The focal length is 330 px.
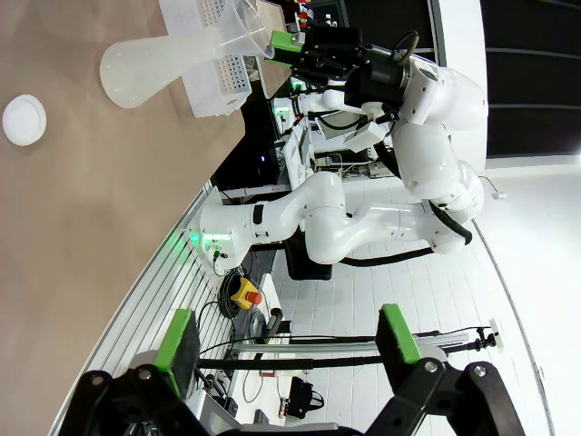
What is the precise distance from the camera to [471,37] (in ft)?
11.419

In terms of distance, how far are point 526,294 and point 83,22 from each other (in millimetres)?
3608

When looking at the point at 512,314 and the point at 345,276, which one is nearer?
the point at 512,314

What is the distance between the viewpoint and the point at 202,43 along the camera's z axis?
1.160 feet

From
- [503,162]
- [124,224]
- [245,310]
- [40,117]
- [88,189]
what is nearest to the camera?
[40,117]

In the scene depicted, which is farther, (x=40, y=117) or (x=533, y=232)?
(x=533, y=232)

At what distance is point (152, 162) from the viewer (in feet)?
1.591

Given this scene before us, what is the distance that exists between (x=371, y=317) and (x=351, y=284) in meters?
0.510

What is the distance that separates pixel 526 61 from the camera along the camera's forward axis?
3.696 meters

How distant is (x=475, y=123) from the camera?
44.5cm

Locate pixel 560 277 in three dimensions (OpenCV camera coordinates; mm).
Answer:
(2859, 562, 2582)

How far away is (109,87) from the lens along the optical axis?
36.7 cm

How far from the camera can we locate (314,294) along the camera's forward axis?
11.413 ft

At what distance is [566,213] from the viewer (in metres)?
3.241

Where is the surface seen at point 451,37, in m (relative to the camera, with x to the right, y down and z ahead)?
(2.188, -2.515, 3.548)

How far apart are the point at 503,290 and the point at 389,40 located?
3.671 m

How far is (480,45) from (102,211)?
4.908 meters

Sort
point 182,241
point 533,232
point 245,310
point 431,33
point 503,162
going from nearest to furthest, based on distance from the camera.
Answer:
point 182,241
point 245,310
point 533,232
point 431,33
point 503,162

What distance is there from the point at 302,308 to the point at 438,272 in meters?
1.506

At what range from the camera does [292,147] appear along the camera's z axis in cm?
204.7

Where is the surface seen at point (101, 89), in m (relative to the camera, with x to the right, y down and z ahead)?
(-0.254, -0.182, 0.367)

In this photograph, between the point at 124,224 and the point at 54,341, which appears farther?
the point at 124,224

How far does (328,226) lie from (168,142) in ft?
1.291
